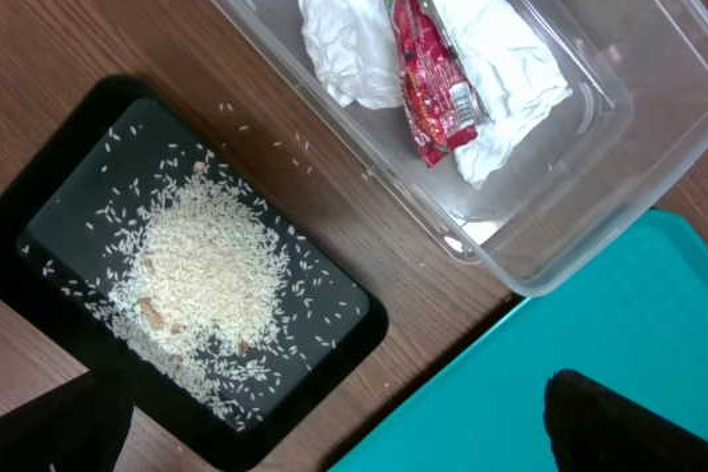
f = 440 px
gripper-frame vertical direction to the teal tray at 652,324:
Down.
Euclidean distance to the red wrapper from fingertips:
0.266 m.
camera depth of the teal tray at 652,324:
0.383 m.
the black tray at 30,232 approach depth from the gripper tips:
0.234 m.
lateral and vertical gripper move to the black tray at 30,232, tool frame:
Left: 0.247 m, down: 0.077 m.
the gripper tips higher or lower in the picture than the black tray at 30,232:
Lower.
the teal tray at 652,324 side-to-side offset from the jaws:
Right: 0.278 m.
